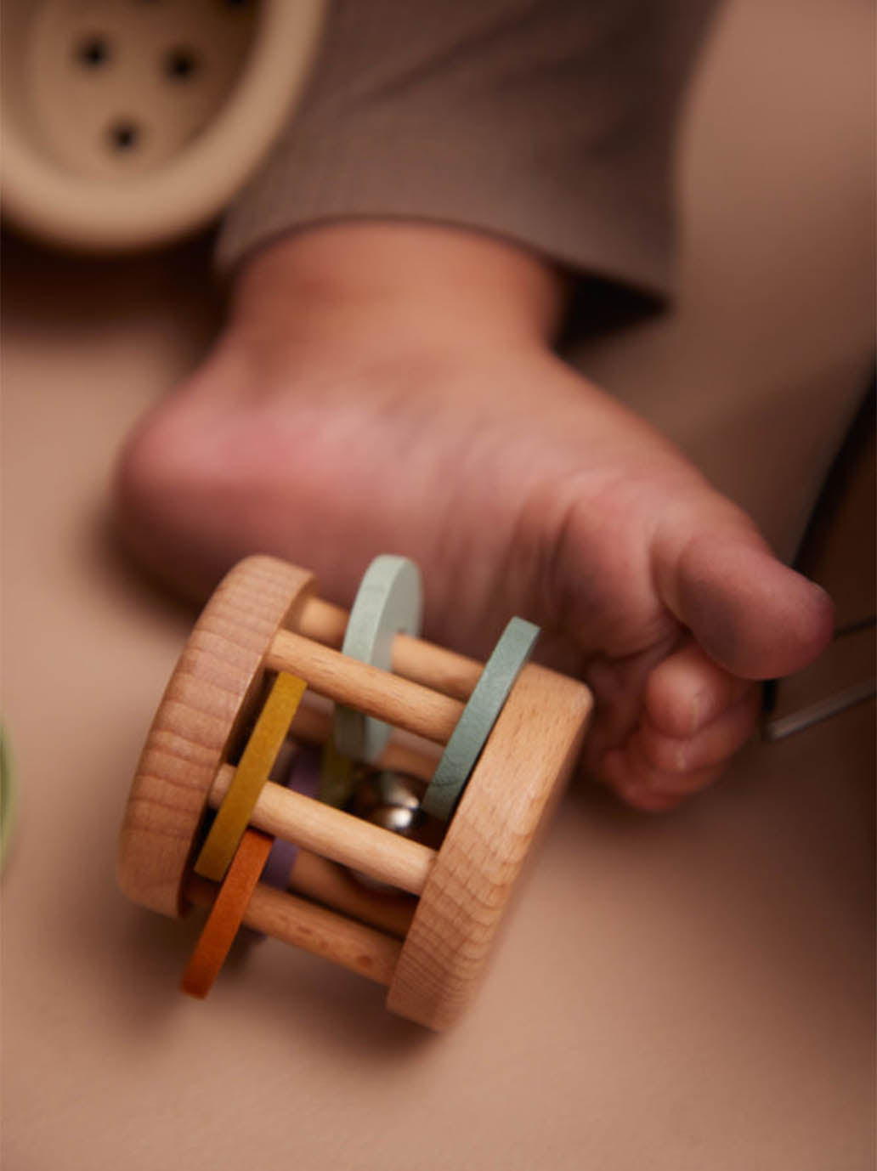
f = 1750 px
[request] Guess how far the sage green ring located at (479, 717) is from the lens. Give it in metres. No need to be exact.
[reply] 0.25 metres
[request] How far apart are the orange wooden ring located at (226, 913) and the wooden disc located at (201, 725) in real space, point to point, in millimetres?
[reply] 28 millimetres
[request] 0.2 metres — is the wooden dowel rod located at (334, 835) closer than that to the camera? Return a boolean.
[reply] false
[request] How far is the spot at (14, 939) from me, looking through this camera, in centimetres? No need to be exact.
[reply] 28 centimetres
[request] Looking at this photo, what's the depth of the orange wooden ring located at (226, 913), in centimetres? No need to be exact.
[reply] 25 centimetres
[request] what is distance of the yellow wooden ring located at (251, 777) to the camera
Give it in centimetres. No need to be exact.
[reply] 25 centimetres
